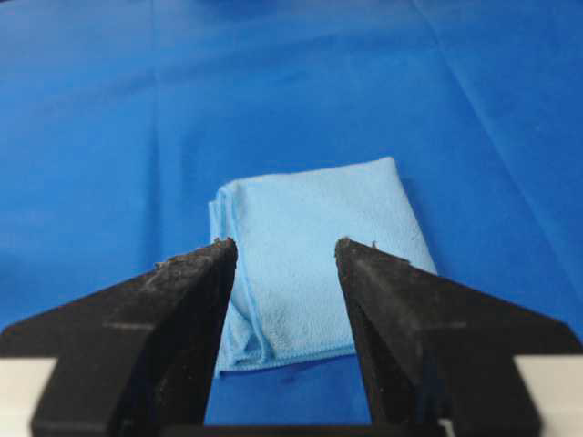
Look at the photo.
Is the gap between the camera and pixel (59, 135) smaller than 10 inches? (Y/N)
N

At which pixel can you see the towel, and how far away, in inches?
(287, 242), 16.2 inches

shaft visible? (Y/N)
N

